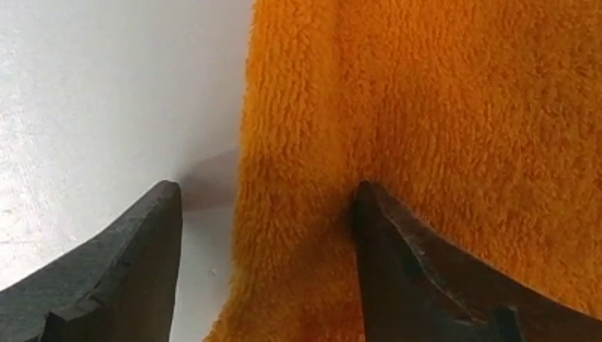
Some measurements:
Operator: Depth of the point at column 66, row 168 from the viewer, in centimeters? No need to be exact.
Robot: 15 cm
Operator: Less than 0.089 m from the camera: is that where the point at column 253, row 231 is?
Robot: no
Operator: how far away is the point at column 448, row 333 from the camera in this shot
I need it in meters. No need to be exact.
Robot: 0.08 m
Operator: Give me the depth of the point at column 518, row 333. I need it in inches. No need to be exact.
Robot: 3 in
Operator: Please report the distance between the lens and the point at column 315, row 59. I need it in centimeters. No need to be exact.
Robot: 13 cm
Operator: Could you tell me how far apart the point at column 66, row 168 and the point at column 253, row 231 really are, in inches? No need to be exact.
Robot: 2 in
